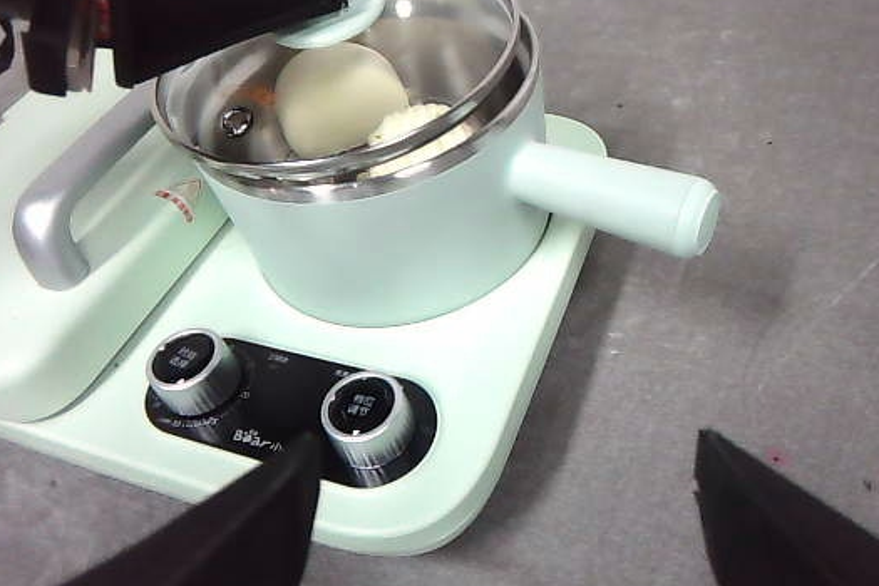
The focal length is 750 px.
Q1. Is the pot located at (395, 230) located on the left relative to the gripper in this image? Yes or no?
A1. Yes.

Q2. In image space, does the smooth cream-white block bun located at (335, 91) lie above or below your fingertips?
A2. Above.

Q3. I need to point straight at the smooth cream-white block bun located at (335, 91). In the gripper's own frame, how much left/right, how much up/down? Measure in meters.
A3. 0.080 meters to the left, 0.025 meters up.

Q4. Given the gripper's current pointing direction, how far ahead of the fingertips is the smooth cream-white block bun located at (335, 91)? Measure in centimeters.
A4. 26.0 centimeters.

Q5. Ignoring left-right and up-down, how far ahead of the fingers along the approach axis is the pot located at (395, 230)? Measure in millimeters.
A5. 179 millimeters.

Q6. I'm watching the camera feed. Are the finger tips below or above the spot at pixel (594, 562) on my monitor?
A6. Above.

